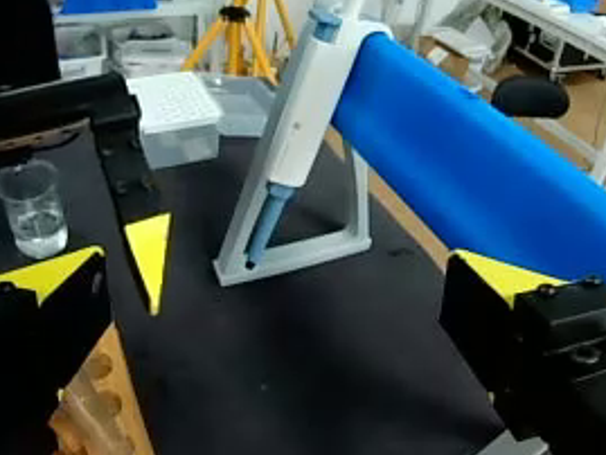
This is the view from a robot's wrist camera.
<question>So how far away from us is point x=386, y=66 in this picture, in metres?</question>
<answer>0.263 metres</answer>
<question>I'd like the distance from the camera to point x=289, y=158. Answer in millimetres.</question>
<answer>309 millimetres</answer>
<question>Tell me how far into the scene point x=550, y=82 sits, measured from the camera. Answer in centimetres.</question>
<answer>137.9 centimetres</answer>
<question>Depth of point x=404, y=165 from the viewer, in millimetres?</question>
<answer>255 millimetres</answer>
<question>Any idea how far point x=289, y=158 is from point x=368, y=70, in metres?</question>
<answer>0.077 metres</answer>
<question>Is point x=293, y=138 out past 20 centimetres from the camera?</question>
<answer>yes</answer>
